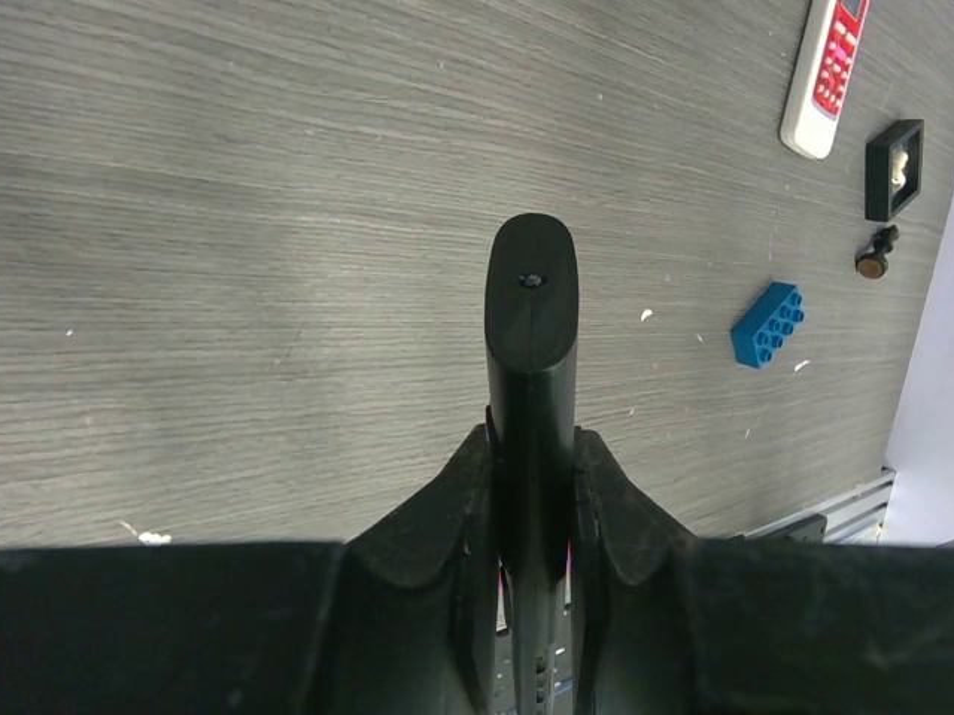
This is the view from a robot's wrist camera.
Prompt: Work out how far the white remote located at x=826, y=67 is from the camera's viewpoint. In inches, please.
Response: 17.3 inches

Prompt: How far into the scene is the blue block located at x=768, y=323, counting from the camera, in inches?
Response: 18.4 inches

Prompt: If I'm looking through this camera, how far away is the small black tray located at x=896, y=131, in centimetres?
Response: 55.2 centimetres

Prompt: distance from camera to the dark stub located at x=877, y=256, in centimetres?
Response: 57.9 centimetres

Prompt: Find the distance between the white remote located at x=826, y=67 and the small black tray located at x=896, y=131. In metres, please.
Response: 0.159 metres

